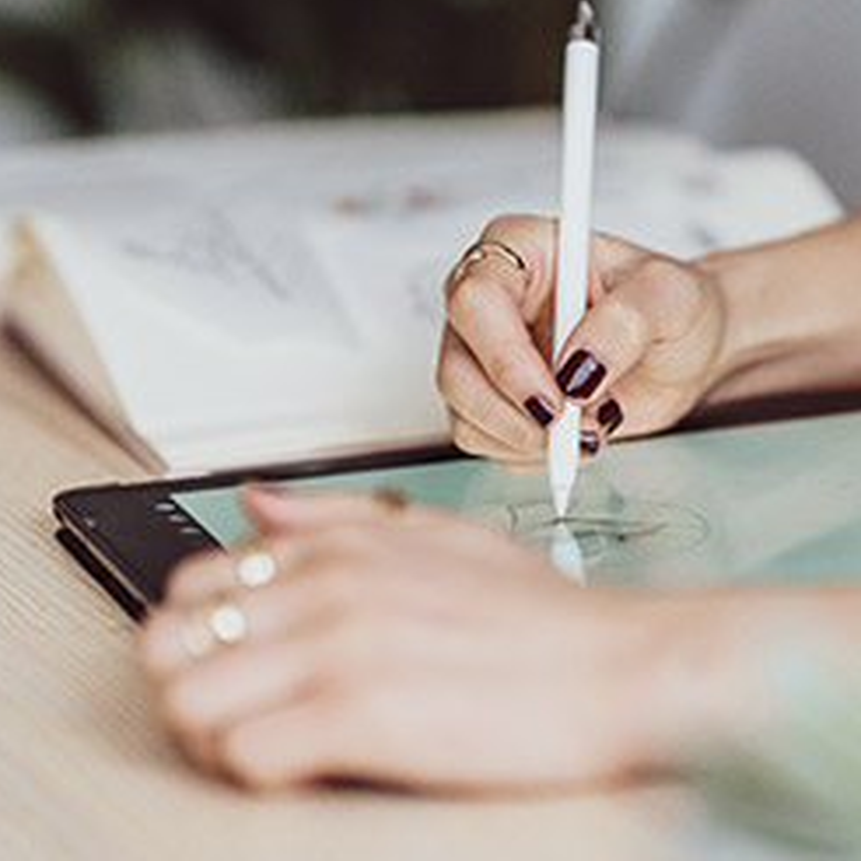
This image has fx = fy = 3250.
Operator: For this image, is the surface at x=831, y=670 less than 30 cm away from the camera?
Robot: no
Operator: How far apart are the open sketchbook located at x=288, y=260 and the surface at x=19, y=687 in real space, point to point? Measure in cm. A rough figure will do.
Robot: about 34 cm
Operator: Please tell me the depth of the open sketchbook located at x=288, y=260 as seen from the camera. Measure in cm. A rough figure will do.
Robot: about 119 cm
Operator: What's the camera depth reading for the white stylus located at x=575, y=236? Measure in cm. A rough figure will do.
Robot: about 98 cm
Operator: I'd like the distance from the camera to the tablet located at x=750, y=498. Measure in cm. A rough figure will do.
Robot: about 99 cm
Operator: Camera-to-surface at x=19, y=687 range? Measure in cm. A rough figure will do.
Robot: about 89 cm
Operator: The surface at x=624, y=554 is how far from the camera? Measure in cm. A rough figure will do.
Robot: about 94 cm
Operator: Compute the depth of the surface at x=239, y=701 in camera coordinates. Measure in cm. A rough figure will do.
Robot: about 81 cm
